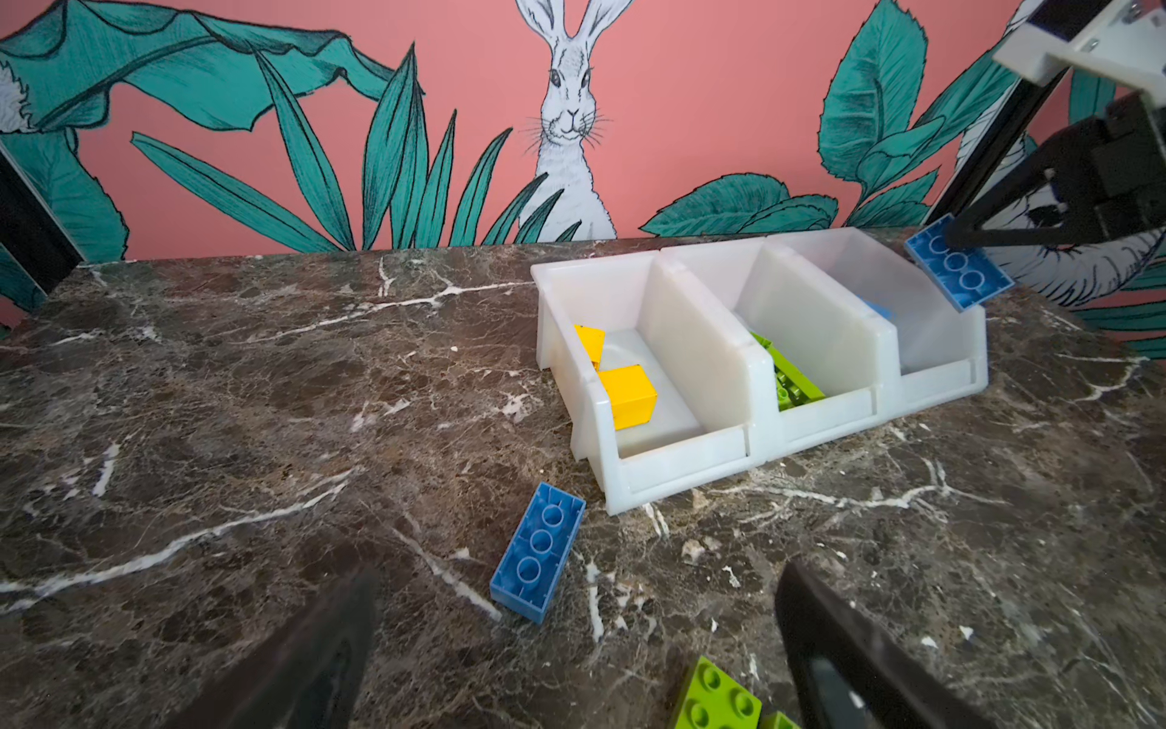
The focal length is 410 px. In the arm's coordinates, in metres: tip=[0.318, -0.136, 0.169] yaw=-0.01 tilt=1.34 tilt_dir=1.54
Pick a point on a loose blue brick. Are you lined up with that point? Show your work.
Loose blue brick: pixel (536, 559)
Where the gripper would land if lowered vertically: below the image
Error right in the image ≈ -0.004 m
Error up in the image ≈ 0.068 m
Image right, in the arm's axes = (cos(yaw), sin(yaw)) = (cos(-0.01), sin(-0.01)) = (1.000, -0.010)
Image up, in the arm's axes = (-sin(yaw), cos(yaw)) = (0.010, 1.000)
Move = error right × image right + error up × image up = -0.004 × (1.000, -0.010) + 0.068 × (0.010, 1.000) = (-0.003, 0.068) m
New position = tip + move = (0.318, -0.136) + (-0.003, 0.068) = (0.315, -0.068) m
Length of the move = √((-0.003)² + 0.068²) = 0.068 m
Lined up (within 0.02 m)? 0.068 ≥ 0.02, so no
